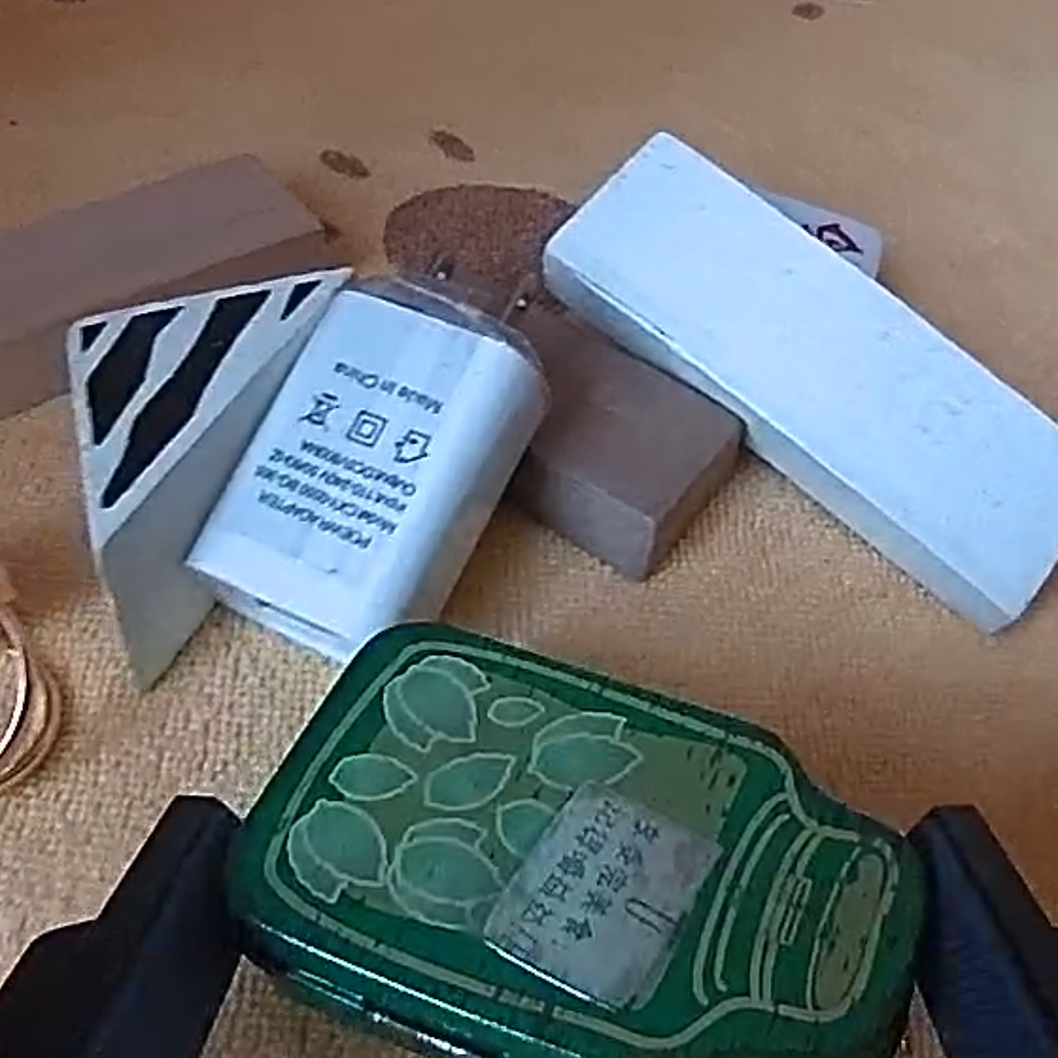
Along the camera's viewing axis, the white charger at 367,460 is 5.4 in out.
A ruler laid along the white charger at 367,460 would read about 1.8 in.
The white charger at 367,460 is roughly 1.2 in across.
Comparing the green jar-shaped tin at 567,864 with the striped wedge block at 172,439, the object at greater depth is the striped wedge block.
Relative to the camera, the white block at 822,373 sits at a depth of 6.5 in.
